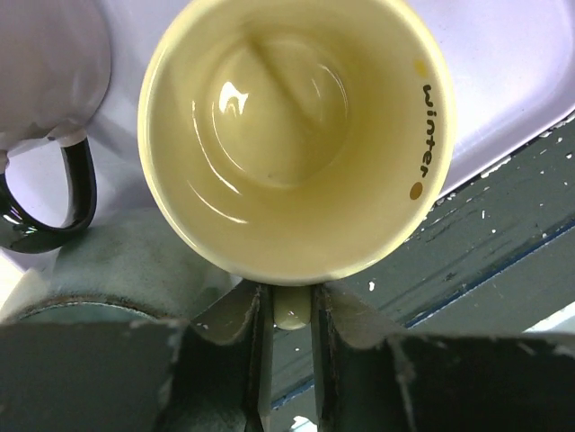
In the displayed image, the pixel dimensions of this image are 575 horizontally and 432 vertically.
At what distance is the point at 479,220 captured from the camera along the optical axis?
0.673 ft

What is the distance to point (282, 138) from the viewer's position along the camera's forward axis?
143 millimetres

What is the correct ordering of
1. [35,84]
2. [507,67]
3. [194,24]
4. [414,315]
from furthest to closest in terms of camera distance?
[414,315], [507,67], [35,84], [194,24]

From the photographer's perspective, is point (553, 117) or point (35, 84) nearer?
point (35, 84)

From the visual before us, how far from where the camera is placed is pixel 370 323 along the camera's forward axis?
0.249 feet

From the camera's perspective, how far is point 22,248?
0.11m

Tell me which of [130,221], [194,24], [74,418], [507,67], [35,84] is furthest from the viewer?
[507,67]

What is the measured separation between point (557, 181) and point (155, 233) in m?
0.22

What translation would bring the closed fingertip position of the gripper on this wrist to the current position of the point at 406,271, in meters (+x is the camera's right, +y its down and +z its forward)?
(0.069, 0.014, 0.064)

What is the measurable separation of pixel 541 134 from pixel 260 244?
17.5 centimetres

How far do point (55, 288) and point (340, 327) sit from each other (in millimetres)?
92

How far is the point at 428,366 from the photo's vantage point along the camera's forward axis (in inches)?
1.25

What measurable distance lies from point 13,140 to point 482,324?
258mm

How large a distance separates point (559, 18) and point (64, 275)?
0.24 m

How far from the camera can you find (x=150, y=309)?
11.0cm

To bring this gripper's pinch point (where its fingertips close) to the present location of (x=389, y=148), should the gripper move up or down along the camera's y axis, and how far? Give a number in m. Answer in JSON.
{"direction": "up", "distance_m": 0.041}

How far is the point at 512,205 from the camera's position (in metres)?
0.20

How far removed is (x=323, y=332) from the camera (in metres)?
0.07

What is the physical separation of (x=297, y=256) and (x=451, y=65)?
5.26 inches

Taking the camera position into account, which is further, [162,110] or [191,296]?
[191,296]

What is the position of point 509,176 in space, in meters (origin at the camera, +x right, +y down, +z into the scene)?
(0.123, -0.022, 0.197)

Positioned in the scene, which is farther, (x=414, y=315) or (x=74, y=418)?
(x=414, y=315)

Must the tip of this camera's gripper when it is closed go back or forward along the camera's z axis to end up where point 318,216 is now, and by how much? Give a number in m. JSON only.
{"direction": "back", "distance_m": 0.023}

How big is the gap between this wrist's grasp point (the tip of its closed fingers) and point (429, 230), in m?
0.10

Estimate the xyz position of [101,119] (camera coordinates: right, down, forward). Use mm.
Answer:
(-92, -47, 169)

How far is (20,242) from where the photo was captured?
0.11m

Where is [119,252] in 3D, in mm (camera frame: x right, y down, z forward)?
(-61, 13, 123)
